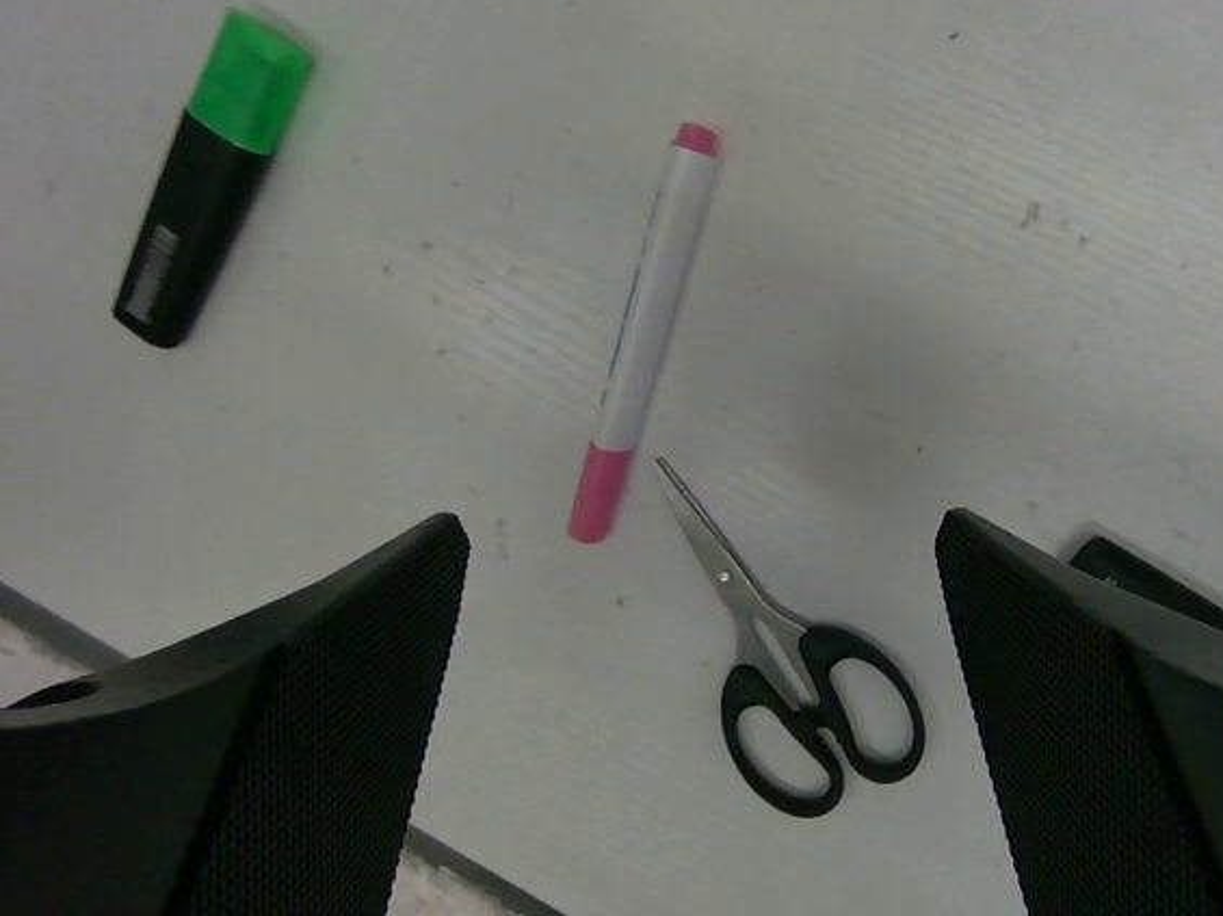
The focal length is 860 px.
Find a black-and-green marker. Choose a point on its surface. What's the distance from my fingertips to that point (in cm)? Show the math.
Where the fingertips would meet: at (701, 512), depth ~ 14.9 cm
Black-and-green marker: at (256, 70), depth ~ 23.9 cm
Ahead = object depth - fingertip depth = 23.9 - 14.9 = 9.0 cm
Right of the fingertips ~ -12.7 cm
Down from the fingertips ~ -11.4 cm
Distance = sqrt(ahead**2 + right**2 + down**2) = sqrt(9.0**2 + (-12.7)**2 + (-11.4)**2) = 19.3 cm
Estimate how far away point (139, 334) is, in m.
0.267
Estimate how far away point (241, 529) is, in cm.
28.6
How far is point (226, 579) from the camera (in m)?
0.291
